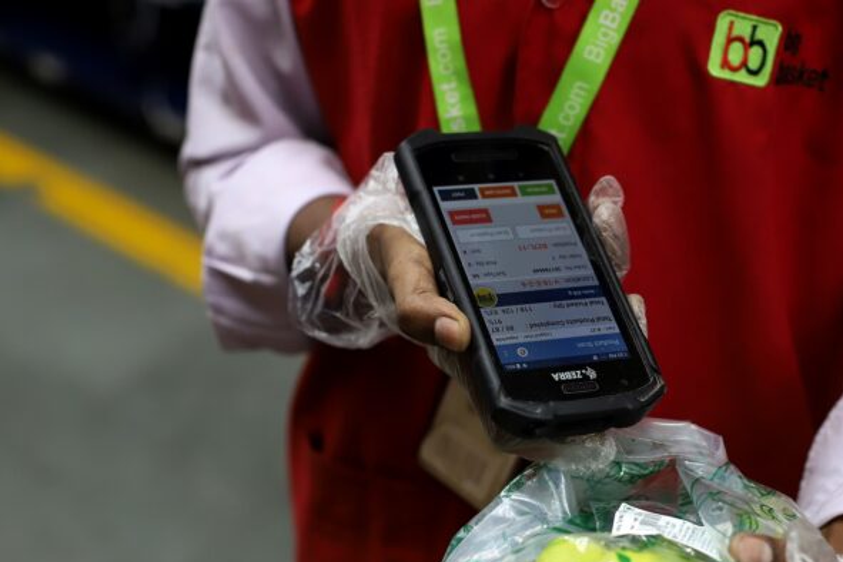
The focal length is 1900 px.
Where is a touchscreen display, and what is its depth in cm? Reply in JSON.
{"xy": [529, 274], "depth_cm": 93.7}
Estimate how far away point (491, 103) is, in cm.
102.1
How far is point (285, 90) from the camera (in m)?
1.121
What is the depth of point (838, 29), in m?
0.981
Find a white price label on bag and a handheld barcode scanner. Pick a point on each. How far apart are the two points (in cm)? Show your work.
White price label on bag: pixel (668, 529), depth ≈ 83.6 cm
Handheld barcode scanner: pixel (529, 283), depth ≈ 93.2 cm
Offset in the image plane ≈ 12.6 cm
Depth offset = 93.2 - 83.6 = 9.6 cm
Total distance = sqrt(offset in the image plane^2 + depth offset^2) = sqrt(12.6^2 + 9.6^2) = 15.8 cm
